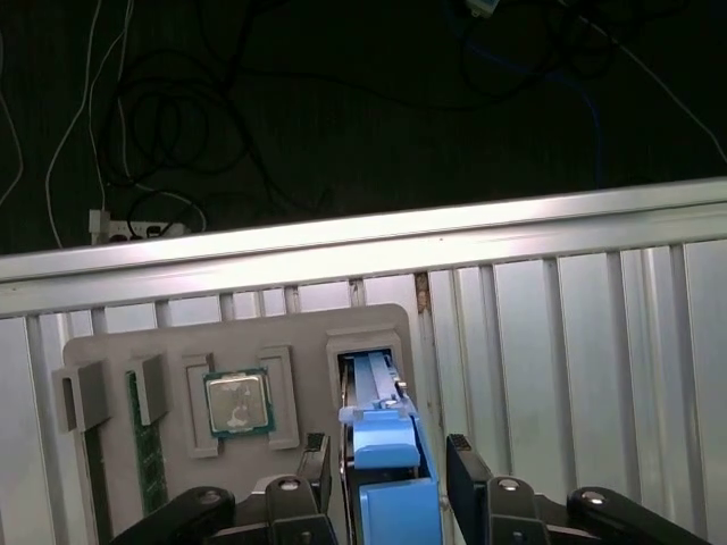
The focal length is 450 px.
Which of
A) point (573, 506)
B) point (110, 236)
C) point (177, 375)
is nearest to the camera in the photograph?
point (573, 506)

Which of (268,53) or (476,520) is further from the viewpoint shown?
(268,53)

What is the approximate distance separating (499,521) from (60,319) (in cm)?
28.1

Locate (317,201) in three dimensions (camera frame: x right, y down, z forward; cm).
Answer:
(-11.3, -18.9, 110.4)

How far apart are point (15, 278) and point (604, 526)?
0.322 metres

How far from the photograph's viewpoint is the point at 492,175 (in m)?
1.110

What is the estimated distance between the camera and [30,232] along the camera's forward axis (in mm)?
1111

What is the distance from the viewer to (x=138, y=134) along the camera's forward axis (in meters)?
1.104

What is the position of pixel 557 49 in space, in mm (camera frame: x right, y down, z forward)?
(479, -567, 1099)

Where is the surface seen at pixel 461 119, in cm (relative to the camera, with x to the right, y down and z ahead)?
(24.2, -39.1, 110.4)

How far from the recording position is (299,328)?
26.7 cm

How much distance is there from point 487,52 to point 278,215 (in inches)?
25.66

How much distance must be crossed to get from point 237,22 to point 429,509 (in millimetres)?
1234

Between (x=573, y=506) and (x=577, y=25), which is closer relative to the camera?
(x=573, y=506)

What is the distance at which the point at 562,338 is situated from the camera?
0.912 feet

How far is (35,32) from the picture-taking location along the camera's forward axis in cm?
110.9

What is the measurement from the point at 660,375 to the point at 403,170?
0.892m

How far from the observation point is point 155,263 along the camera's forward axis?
27.3 centimetres

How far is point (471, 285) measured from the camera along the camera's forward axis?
0.908 ft

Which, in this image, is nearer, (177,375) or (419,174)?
(177,375)

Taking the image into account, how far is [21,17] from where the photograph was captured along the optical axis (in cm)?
111.0

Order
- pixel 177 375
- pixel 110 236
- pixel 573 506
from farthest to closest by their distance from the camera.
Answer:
pixel 110 236
pixel 177 375
pixel 573 506

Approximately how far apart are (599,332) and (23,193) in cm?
132.5
